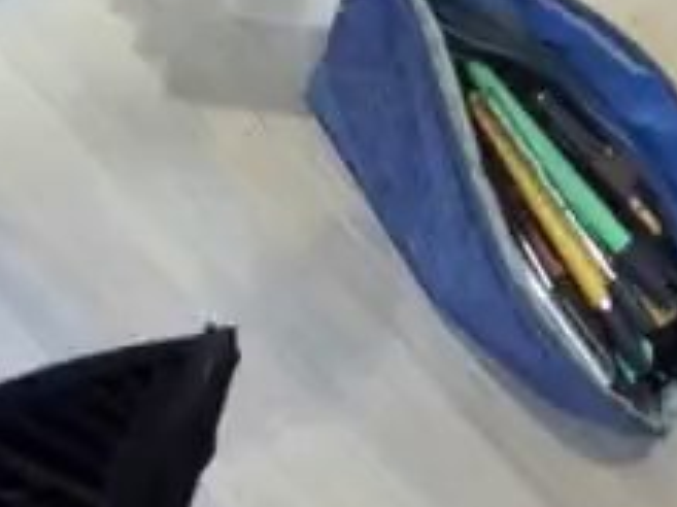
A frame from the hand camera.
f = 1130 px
Prompt: Would you say the bag at (400,119) sits under 40 inches away from the camera? Format: JSON
Response: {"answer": true}

Prompt: distance from camera to point (418,75) (inches)? Format: JSON
Response: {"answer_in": 18}

Prompt: Where along the depth axis is point (598,214), counting from the camera (inches)? Format: JSON
Response: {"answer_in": 19}

Prompt: How far off is point (591,366) from whoever took this picture (inches)? Format: JSON
Response: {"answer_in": 17}

